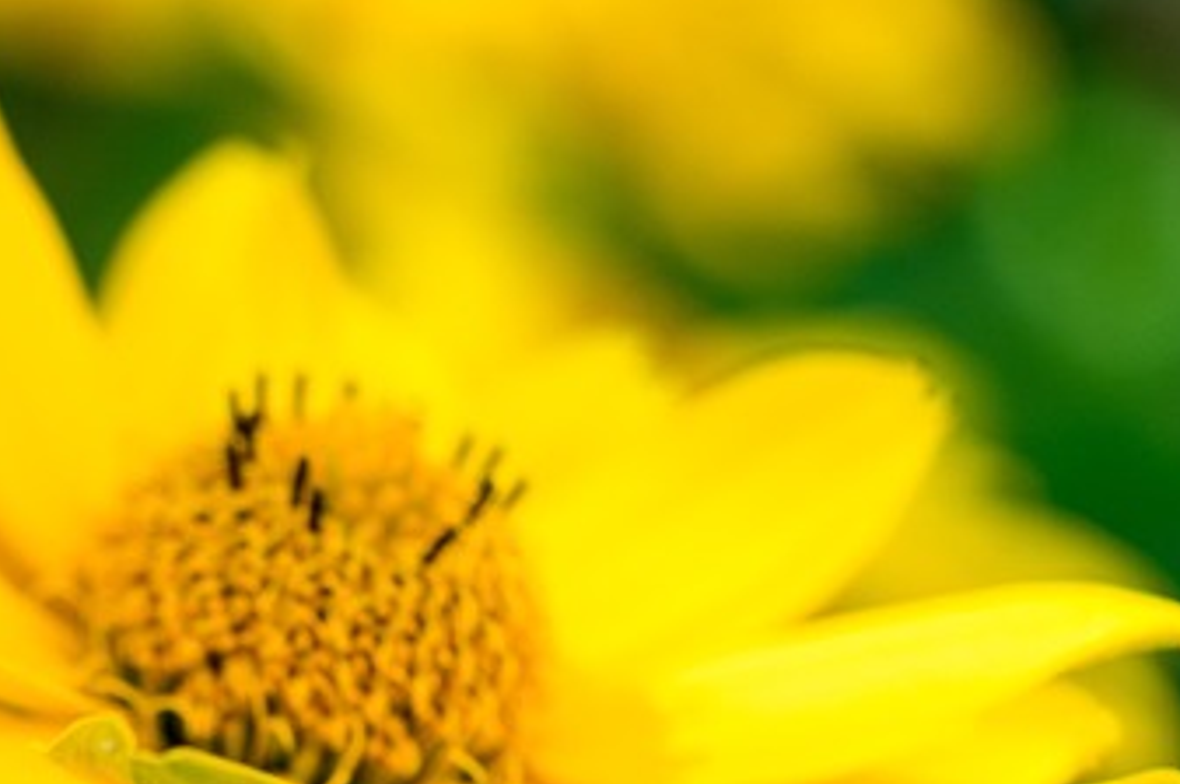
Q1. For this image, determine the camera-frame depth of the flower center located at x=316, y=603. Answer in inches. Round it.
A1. 7 in

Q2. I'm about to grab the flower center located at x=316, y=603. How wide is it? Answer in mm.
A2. 16 mm

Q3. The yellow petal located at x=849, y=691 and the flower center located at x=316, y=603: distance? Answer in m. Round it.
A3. 0.02 m

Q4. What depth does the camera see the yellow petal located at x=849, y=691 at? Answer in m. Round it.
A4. 0.17 m

